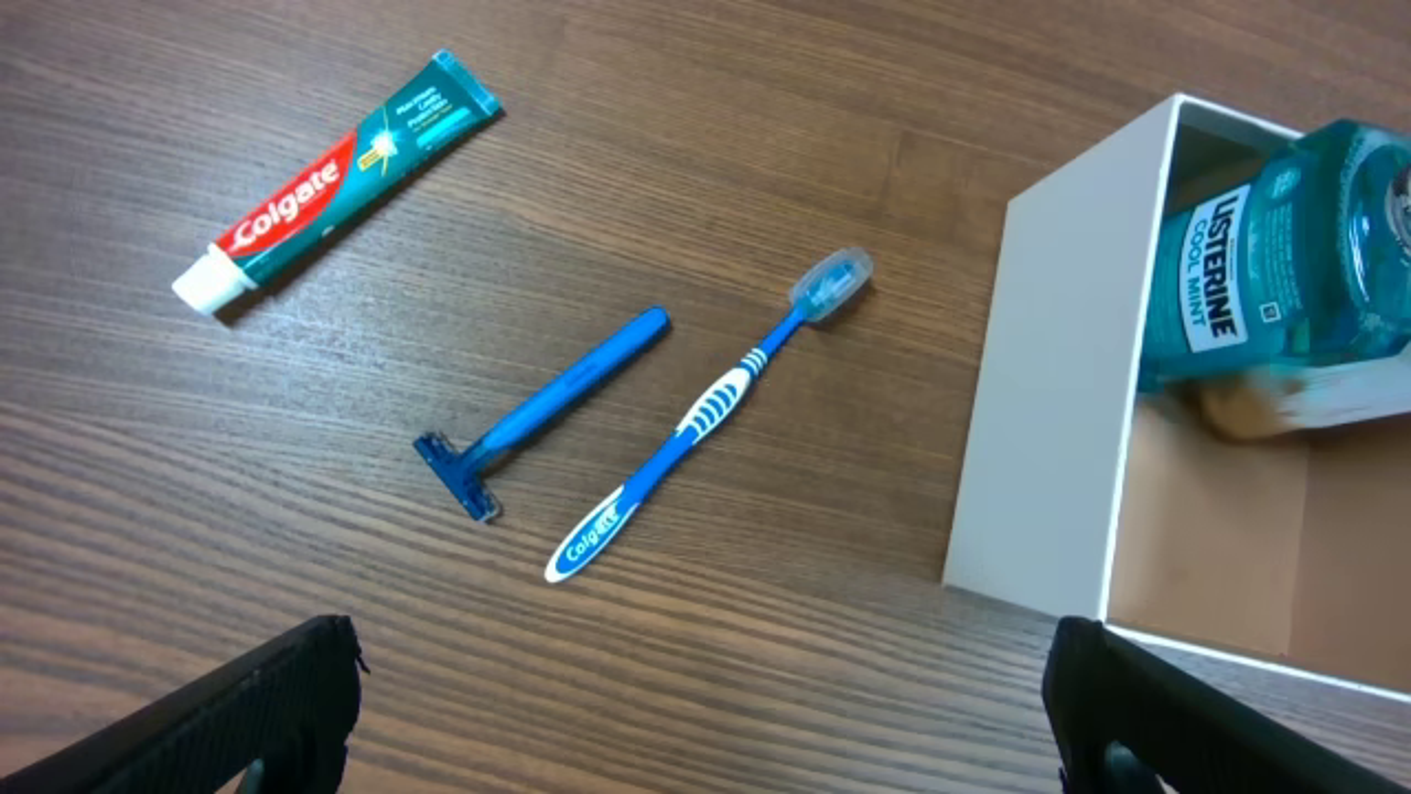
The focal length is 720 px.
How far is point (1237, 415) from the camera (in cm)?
32.6
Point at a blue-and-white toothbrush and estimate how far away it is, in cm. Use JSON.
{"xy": [841, 274], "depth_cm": 30.4}
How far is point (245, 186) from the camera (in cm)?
28.7
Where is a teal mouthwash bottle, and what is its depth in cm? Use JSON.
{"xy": [1282, 276], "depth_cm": 20.9}
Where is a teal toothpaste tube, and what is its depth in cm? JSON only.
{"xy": [444, 102], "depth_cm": 29.5}
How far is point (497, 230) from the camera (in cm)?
30.2
